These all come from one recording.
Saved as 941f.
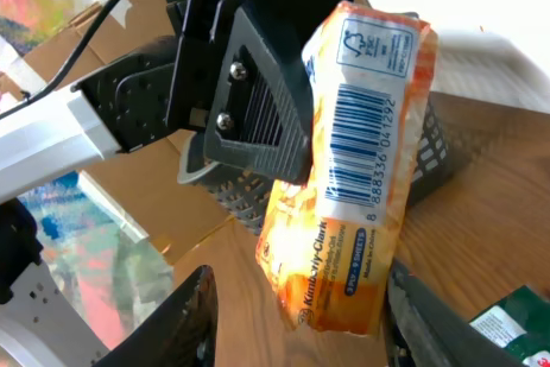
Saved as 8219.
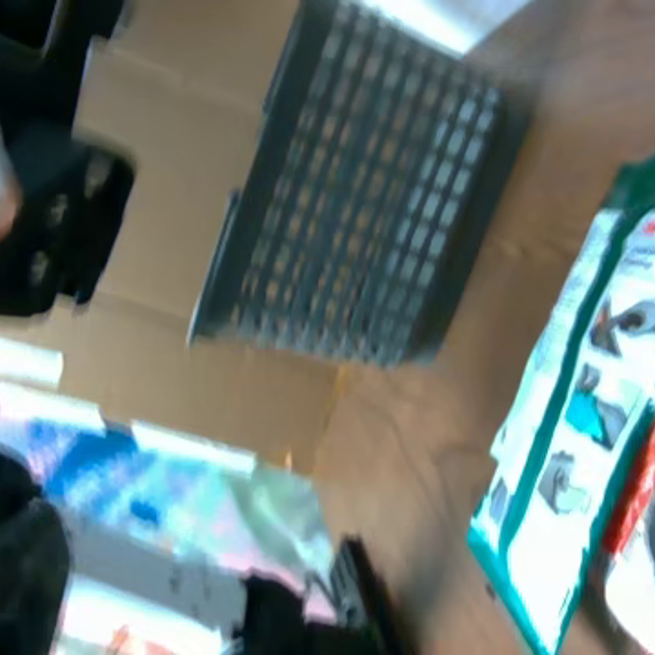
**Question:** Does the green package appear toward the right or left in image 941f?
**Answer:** Right

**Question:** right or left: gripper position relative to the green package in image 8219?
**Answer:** Left

